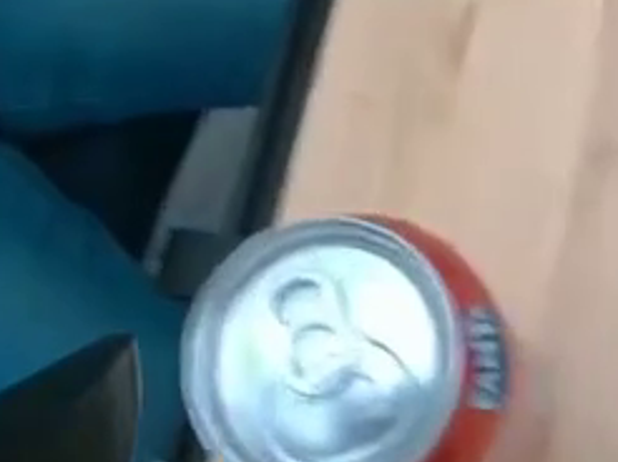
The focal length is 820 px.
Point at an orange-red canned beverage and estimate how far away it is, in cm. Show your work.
Location: (352, 380)
Opposite edges: (204, 442), (492, 298)
Size in pixels = √((492 − 204)² + (442 − 298)²) = 322 px
True size ≈ 6.0 cm
Depth = focal length × true size / size in pixels = 820 × 6.0 / 322 = 15.3 cm
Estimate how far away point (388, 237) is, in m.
0.150
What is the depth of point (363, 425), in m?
0.143
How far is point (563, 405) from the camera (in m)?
0.247
